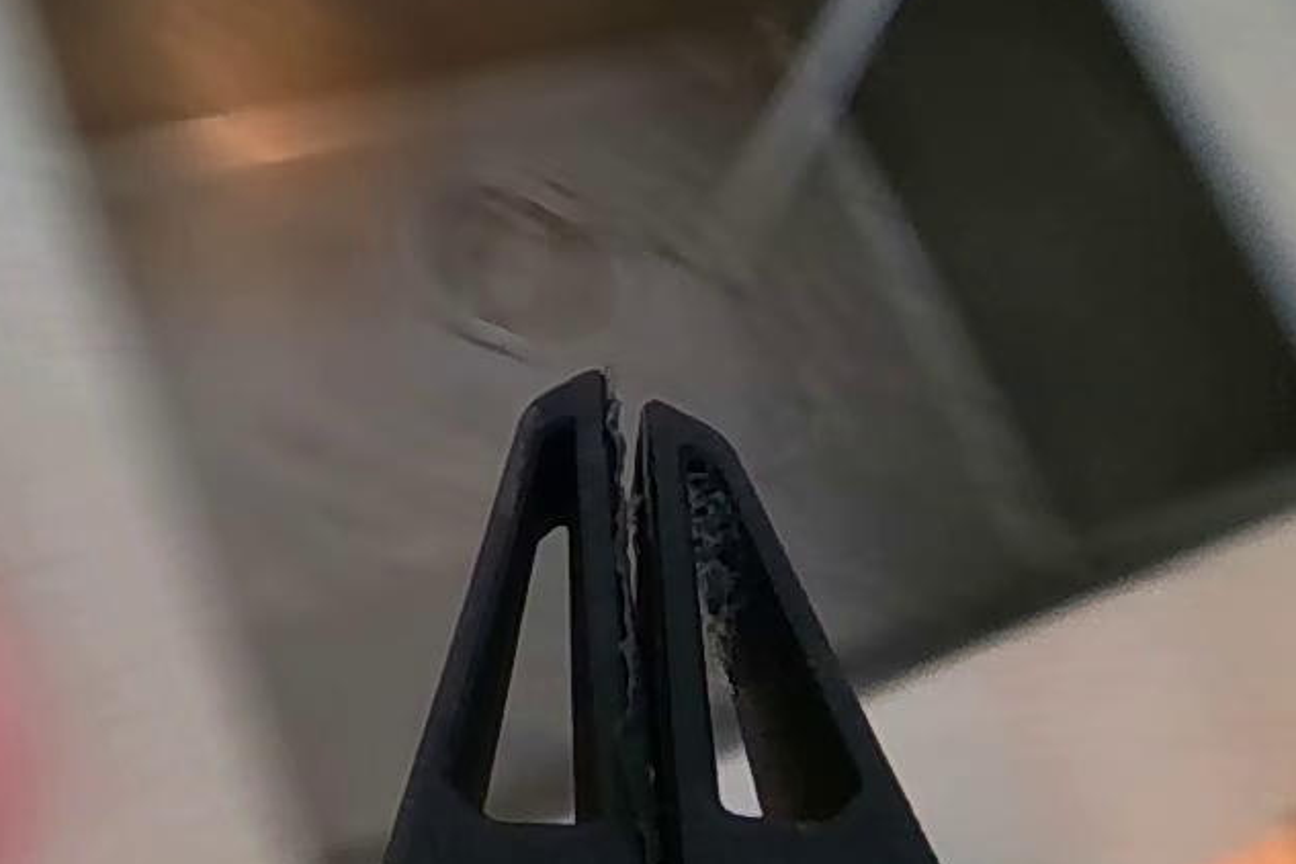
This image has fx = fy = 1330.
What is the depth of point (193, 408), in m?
0.648
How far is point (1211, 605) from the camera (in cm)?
50.4
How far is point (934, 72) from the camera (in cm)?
75.3
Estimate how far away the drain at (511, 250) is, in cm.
77.0
